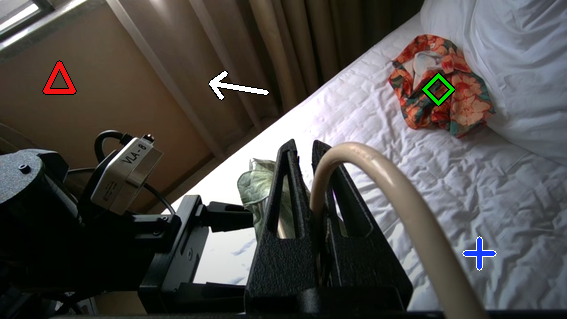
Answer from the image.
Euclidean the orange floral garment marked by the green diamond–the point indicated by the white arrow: 131 centimeters
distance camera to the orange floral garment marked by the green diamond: 86 centimeters
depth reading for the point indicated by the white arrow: 176 centimeters
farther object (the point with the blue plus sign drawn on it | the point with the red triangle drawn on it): The point with the red triangle drawn on it
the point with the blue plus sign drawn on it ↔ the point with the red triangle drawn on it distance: 171 centimeters
